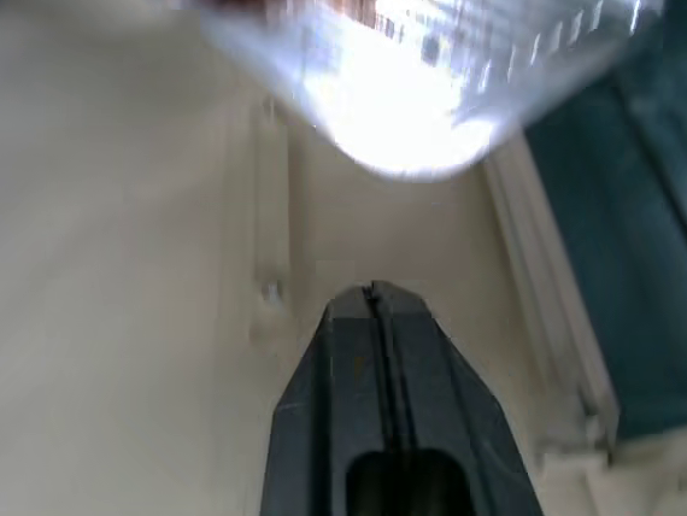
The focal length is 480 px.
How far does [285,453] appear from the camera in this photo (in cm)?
5.8

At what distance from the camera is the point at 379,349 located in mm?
71

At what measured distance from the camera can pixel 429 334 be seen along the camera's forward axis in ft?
0.234

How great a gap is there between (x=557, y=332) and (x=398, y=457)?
0.559 ft

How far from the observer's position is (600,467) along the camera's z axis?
0.611 ft

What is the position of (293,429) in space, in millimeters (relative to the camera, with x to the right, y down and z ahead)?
(-6, 22, 61)

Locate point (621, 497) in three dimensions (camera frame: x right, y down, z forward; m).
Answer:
(0.106, 0.091, 0.178)

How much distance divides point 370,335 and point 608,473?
0.166 m

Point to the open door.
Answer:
[271,238]

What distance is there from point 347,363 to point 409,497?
0.019 m

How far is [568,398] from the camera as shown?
195mm

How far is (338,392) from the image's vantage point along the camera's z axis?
0.064 m

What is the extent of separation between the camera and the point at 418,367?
0.066 m

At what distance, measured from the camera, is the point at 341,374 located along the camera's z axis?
0.066 m
